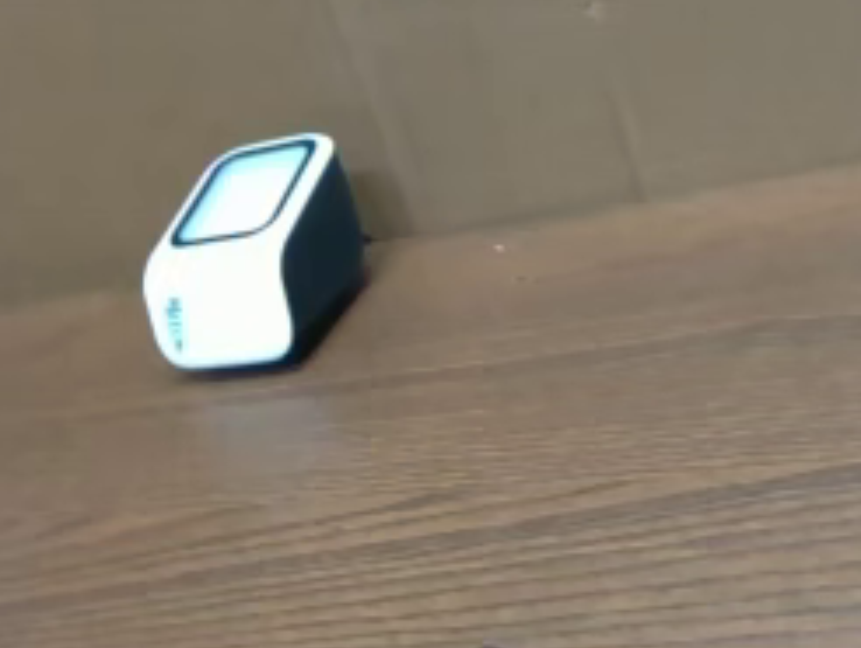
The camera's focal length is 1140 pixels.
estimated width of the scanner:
12 cm
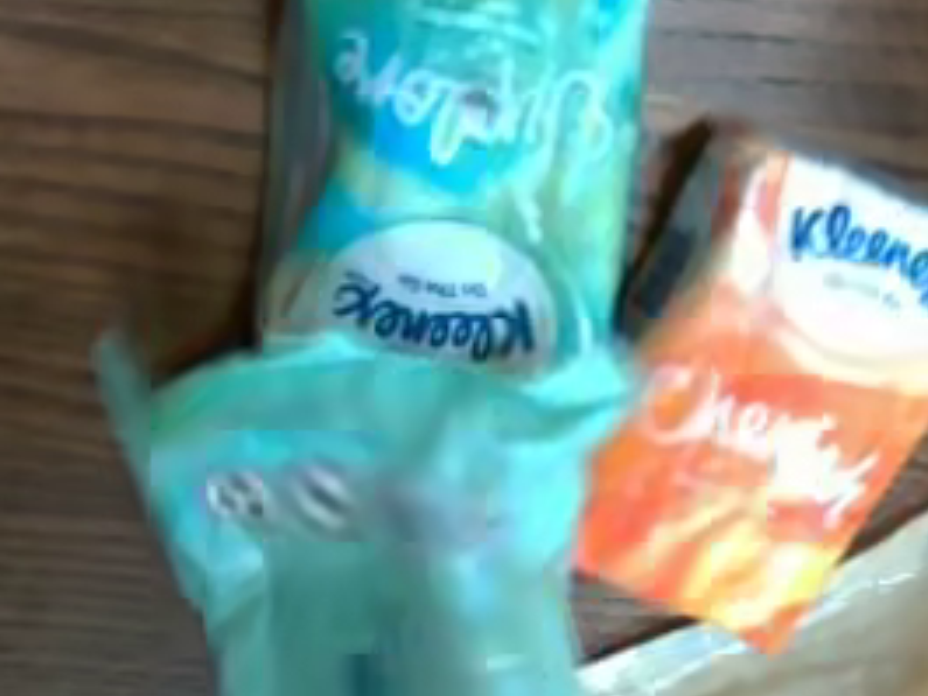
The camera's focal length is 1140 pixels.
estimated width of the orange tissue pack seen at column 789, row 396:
5 cm
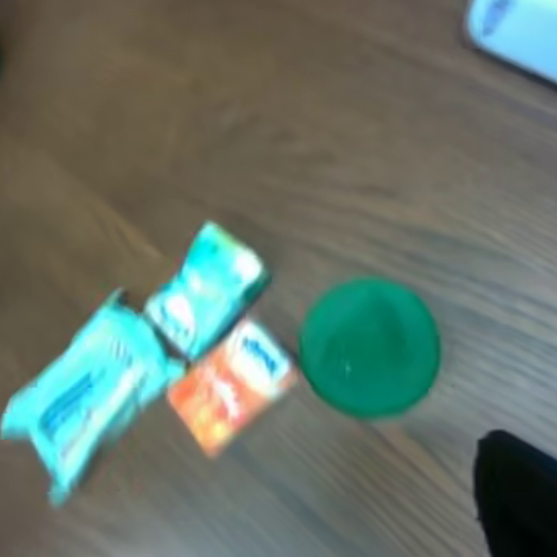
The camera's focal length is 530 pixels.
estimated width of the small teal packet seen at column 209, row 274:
5 cm
